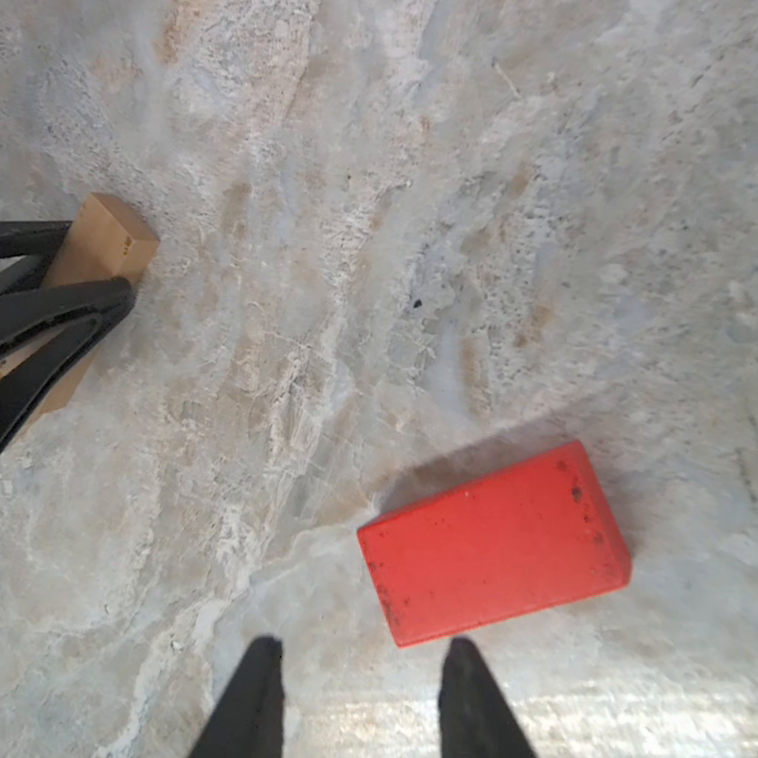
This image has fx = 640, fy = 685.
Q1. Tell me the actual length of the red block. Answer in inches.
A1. 2.5 in.

